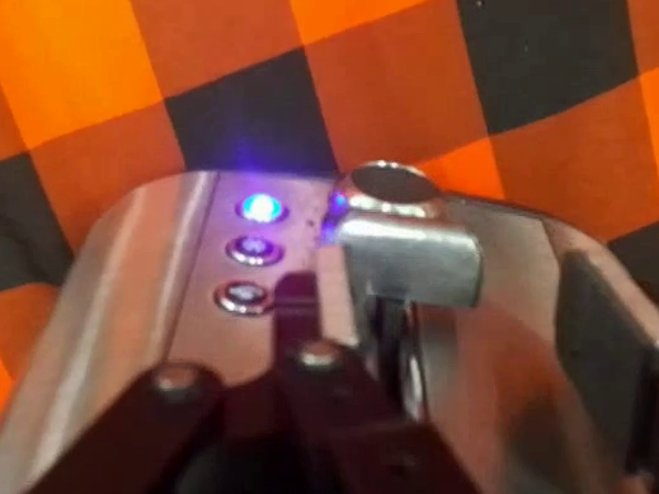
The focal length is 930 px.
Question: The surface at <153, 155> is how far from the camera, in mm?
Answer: 258 mm.

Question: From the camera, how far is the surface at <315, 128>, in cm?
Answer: 25.3 cm.

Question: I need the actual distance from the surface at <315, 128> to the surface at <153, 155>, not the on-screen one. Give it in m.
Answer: 0.046 m.

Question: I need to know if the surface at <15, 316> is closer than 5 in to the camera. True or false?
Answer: False.

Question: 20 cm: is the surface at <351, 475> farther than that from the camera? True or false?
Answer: False.

